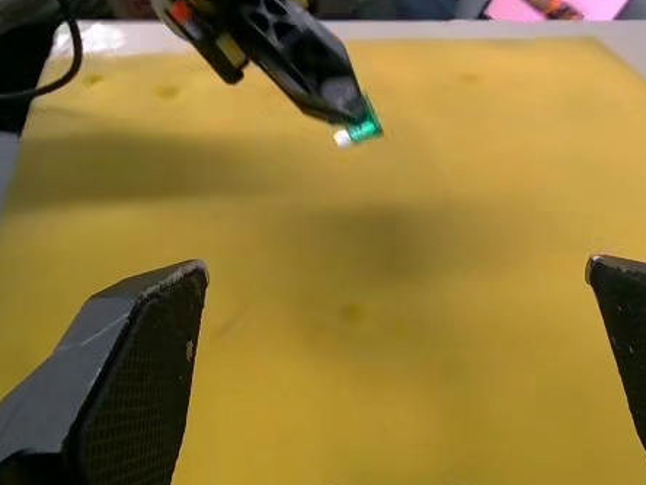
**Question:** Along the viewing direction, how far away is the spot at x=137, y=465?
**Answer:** In this image, the depth of the spot at x=137, y=465 is roughly 2.8 in.

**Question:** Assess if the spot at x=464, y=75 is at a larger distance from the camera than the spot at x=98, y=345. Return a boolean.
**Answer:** true

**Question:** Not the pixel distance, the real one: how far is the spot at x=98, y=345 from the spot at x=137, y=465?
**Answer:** The spot at x=98, y=345 and the spot at x=137, y=465 are 0.6 in apart.

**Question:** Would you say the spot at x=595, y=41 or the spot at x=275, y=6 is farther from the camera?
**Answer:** Of the pair the spot at x=595, y=41 and the spot at x=275, y=6, the one farther out is the spot at x=595, y=41.

